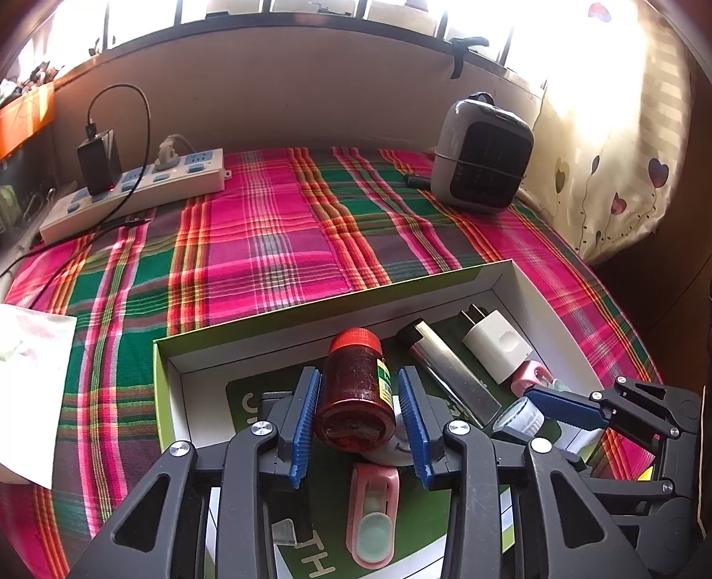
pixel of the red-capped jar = (357, 385)
